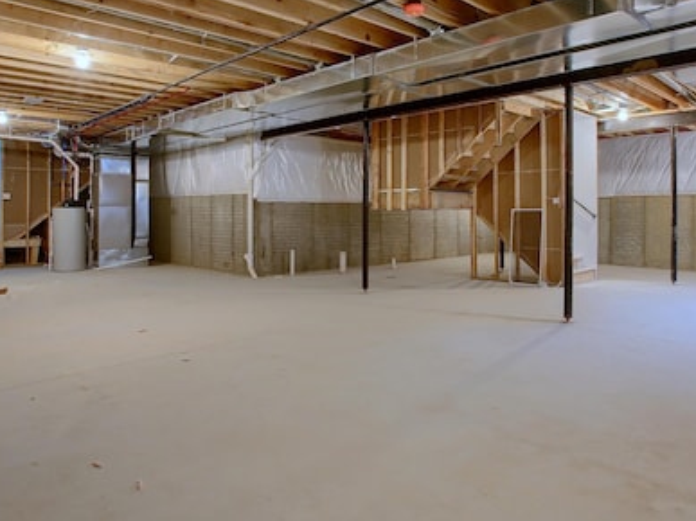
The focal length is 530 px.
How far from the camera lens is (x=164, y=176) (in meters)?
10.5

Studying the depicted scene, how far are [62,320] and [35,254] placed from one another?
6328mm

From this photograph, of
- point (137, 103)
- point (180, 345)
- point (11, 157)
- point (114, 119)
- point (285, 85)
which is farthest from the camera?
point (11, 157)

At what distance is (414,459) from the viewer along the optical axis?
2.16 meters

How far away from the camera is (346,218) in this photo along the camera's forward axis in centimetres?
905

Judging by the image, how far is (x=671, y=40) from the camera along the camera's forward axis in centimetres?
330

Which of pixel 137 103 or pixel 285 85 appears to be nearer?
pixel 285 85

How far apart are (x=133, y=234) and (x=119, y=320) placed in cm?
553

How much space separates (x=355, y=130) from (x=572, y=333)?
5.44m

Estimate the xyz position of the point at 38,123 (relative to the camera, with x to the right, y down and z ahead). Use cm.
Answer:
(-480, -221, 887)

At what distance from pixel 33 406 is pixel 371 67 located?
3.32 m

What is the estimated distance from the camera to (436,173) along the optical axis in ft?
22.3

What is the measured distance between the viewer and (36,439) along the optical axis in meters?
2.57

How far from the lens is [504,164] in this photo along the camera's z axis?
7.03 metres

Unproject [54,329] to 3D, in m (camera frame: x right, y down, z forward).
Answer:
(-2.41, 0.55, 4.84)

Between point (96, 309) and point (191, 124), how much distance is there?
289 cm

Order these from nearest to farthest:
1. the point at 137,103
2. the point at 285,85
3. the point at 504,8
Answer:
the point at 504,8, the point at 285,85, the point at 137,103

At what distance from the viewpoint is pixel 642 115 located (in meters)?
6.68

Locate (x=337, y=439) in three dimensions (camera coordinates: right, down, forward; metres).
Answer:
(-0.03, 0.77, 2.38)

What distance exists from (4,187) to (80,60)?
640 centimetres

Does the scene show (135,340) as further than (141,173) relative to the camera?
No

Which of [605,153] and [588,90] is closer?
[588,90]

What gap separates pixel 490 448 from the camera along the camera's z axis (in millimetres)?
2216
